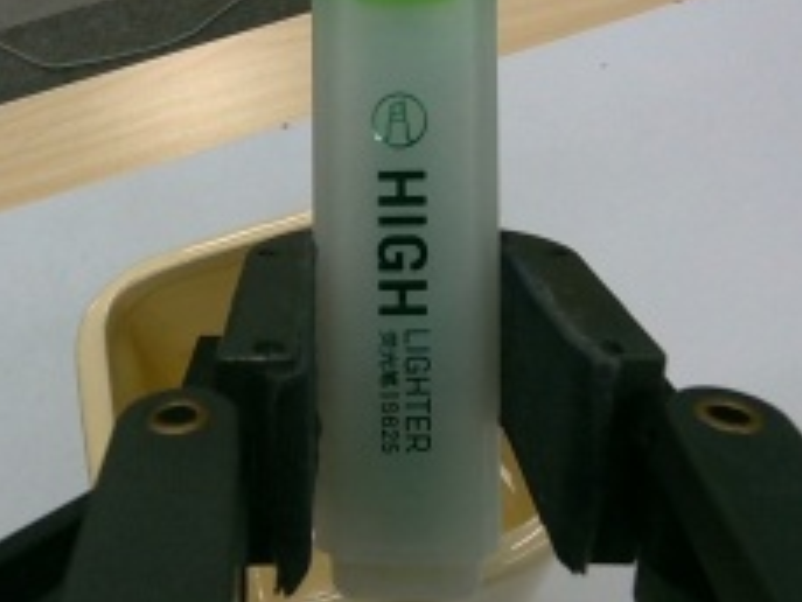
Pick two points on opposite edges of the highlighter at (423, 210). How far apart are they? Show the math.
Actual span ≈ 2.2 cm
Endpoints: (317, 212), (495, 210)
Apparent span = √((495 − 317)² + (212 − 210)²) = 178 px
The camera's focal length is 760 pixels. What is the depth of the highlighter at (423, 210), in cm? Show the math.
Depth = focal length × actual span / apparent span = 760 × 2.2 / 178 = 9.4 cm
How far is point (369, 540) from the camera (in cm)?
9.4
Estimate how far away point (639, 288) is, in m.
0.276
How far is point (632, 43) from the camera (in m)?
0.350
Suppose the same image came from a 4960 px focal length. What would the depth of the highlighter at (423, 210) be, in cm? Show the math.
Depth = focal length × actual span / apparent span = 4960 × 2.2 / 178 = 61.3 cm
